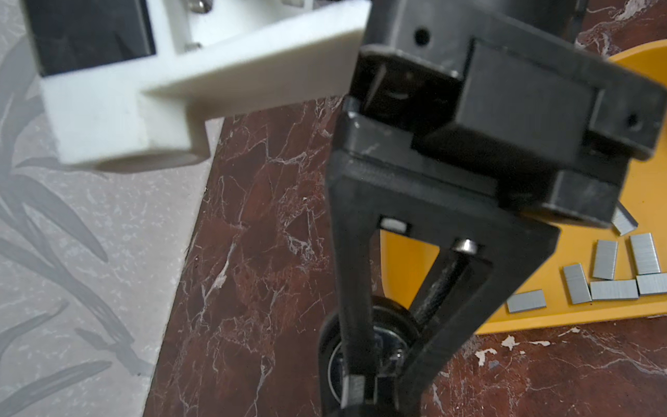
Input: Distance of the spot at (x=343, y=150) from the lens? Measure in inches.
Output: Looks like 3.4 inches.
Input: I need to know: is the spot at (x=631, y=24) over 5.1 inches from the camera? (yes/no)
Output: yes
Input: From where this photo was taken, how far away is the spot at (x=286, y=218)? Measure in inches.
Output: The spot at (x=286, y=218) sits about 18.8 inches away.
Input: Distance of the spot at (x=130, y=116) from the lens? Measure in inches.
Output: 3.6 inches from the camera.
Input: Between the spot at (x=116, y=207) and the spot at (x=589, y=163), what's closest to the camera?
Output: The spot at (x=589, y=163), I think.
